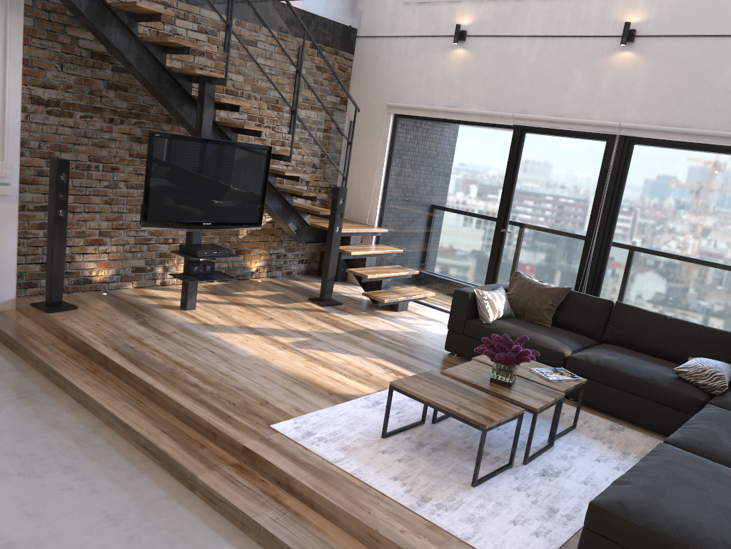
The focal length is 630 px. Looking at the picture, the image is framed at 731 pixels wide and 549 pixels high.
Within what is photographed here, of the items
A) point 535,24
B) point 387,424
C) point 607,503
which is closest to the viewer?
point 607,503

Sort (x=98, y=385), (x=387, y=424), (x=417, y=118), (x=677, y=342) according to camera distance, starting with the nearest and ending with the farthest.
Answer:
1. (x=387, y=424)
2. (x=98, y=385)
3. (x=677, y=342)
4. (x=417, y=118)

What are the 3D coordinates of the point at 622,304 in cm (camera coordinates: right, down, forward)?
(211, 16, 520)

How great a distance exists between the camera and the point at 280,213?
6.62 metres

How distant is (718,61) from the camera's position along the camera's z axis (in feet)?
16.5

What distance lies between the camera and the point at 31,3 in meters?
4.83

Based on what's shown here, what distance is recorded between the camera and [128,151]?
570 centimetres

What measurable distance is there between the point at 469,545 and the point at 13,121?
4554 mm

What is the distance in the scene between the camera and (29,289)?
5.34m

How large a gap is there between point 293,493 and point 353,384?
1.38 meters

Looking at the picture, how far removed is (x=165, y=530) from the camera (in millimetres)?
2908

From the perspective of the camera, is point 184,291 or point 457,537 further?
point 184,291

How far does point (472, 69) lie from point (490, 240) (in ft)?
5.74

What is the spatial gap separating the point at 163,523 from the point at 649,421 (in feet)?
10.6

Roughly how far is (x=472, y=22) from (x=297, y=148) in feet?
7.54

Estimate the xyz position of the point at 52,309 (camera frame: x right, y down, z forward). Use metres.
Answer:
(-2.50, 0.20, 5.05)

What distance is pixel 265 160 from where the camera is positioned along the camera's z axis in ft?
18.6

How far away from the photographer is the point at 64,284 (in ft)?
18.2

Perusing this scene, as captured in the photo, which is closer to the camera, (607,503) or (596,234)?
(607,503)

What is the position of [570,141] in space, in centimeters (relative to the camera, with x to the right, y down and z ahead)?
(192, -133, 594)

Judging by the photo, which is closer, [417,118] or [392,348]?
[392,348]

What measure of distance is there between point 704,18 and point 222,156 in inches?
160

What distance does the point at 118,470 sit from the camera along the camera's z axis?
3.34 meters
